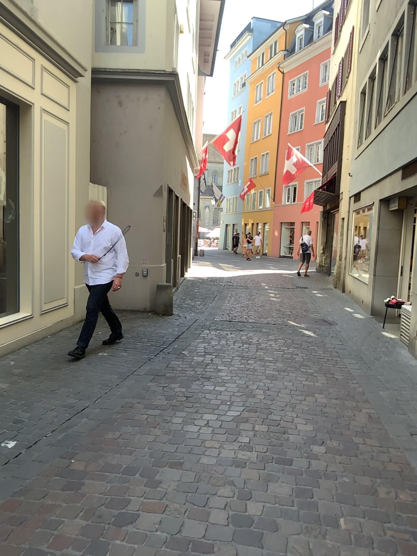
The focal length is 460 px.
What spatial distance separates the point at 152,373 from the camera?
4.64 metres

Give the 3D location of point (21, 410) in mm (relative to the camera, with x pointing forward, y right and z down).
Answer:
(3580, -1449, 1036)

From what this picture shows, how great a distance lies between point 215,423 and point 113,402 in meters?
0.94

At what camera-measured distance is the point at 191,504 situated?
7.87 ft

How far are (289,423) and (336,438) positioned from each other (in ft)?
1.21

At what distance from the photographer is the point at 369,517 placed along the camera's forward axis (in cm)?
237

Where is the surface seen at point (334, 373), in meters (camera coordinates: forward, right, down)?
(4.90, 1.32, 1.03)

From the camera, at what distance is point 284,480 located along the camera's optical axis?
268cm

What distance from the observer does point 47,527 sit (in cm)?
218

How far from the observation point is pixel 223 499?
8.04 feet

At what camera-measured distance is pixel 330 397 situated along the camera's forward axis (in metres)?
4.15

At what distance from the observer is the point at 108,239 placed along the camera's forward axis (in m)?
4.91

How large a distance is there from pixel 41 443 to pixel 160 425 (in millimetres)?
820

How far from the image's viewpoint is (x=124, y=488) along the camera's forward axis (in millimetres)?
2521

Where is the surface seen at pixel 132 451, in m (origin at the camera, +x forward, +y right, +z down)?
(2.96, -0.49, 1.12)
